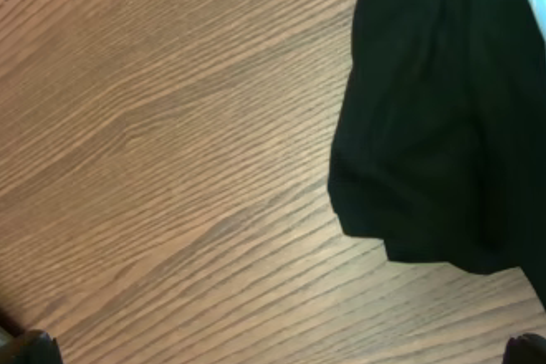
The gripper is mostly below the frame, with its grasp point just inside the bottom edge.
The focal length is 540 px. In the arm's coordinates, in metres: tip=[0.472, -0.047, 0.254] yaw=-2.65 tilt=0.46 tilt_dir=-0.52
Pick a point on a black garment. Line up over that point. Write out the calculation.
Black garment: pixel (444, 167)
Where the gripper would land: (382, 204)
Offset right in the picture ≈ 0.036 m
Offset up in the picture ≈ 0.023 m
Picture right, in the arm's axes = (cos(yaw), sin(yaw)) = (cos(-2.65), sin(-2.65)) = (-0.882, -0.472)
Picture up, in the arm's axes = (-sin(yaw), cos(yaw)) = (0.472, -0.882)
Move = offset right × picture right + offset up × picture up = 0.036 × (-0.882, -0.472) + 0.023 × (0.472, -0.882) = (-0.021, -0.037) m
New position = tip + move = (0.472, -0.047) + (-0.021, -0.037) = (0.451, -0.084) m
Length of the move = √((-0.021)² + (-0.037)²) = 0.043 m
Lined up to begin with (within 0.02 m)? 0.043 ≥ 0.02, so no
